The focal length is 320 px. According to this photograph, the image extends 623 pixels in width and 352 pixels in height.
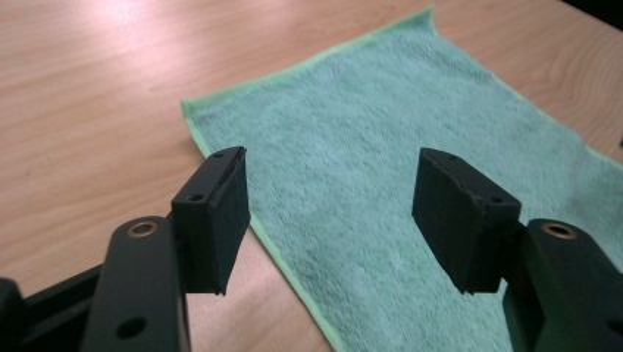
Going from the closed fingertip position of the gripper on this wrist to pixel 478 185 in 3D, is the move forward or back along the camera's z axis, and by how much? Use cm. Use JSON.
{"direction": "back", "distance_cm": 2.6}

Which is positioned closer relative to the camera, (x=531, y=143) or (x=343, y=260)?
(x=343, y=260)

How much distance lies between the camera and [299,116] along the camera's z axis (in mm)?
221

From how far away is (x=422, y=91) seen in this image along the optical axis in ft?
0.843

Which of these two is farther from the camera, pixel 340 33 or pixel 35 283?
pixel 340 33

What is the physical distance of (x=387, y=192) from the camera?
19.6 centimetres

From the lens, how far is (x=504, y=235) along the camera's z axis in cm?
7.6

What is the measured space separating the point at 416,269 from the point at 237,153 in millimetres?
119

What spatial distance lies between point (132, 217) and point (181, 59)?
133mm

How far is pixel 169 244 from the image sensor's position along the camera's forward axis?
0.222 ft

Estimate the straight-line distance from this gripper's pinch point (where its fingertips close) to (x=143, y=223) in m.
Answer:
0.057

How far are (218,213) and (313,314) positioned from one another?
3.70 inches

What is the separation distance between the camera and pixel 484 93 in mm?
267

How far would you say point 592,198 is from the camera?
8.55 inches

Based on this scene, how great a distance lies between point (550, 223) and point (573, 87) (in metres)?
0.304

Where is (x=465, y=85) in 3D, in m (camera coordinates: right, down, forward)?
(0.130, -0.077, 0.269)

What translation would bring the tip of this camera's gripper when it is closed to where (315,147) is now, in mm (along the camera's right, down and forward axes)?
(-2, -14, 100)

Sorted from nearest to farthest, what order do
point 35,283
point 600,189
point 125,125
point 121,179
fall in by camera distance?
point 35,283, point 121,179, point 125,125, point 600,189

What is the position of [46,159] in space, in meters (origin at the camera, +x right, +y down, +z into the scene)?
(-0.148, -0.010, 0.176)

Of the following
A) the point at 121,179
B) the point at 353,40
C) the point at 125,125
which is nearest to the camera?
the point at 121,179

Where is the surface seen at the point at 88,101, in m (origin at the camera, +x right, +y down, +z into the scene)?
(-0.143, -0.048, 0.203)

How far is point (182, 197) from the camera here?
0.251 feet

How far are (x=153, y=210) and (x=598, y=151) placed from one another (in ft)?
1.048

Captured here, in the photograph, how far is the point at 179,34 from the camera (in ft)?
0.837

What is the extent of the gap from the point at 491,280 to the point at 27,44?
1.018 ft

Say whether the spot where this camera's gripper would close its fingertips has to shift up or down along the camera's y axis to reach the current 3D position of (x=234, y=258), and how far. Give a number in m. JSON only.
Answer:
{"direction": "down", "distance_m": 0.029}

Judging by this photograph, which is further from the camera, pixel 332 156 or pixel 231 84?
pixel 231 84
